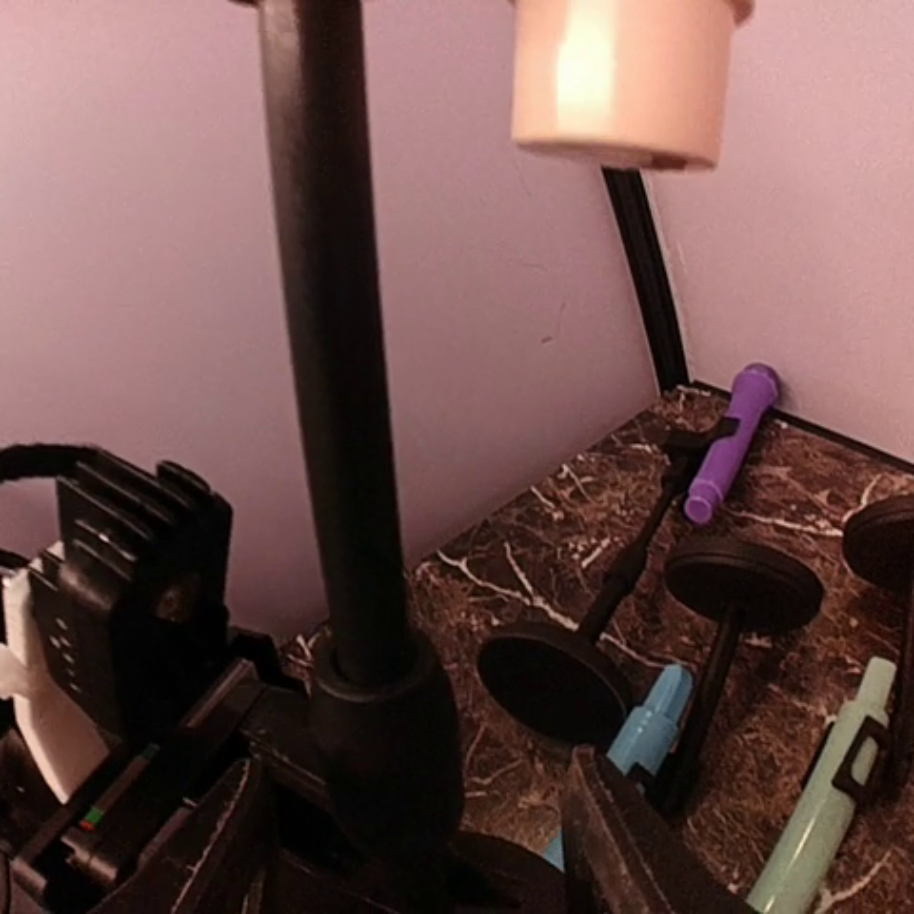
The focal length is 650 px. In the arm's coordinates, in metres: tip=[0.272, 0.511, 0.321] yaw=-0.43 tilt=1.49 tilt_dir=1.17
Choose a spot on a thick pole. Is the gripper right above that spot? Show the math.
Thick pole: pixel (311, 37)
Going straight down, the gripper lands at: (421, 789)
Gap right in the image ≈ 0.024 m (as if seen from straight overhead; perspective puts the point's pixel left of the landing spot)
Gap up in the image ≈ 0.018 m
Image right, in the arm's axes = (cos(yaw), sin(yaw)) = (cos(-0.43), sin(-0.43)) = (0.909, -0.417)
Image up, in the arm's axes = (-sin(yaw), cos(yaw)) = (0.417, 0.909)
Move = gap right × image right + gap up × image up = 0.024 × (0.909, -0.417) + 0.018 × (0.417, 0.909) = (0.029, 0.006) m
Target = tip + move = (0.272, 0.511) + (0.029, 0.006) = (0.301, 0.517) m
Length of the move = √(0.029² + 0.006²) = 0.030 m
Lined up (within 0.02 m)? 0.030 ≥ 0.02, so no
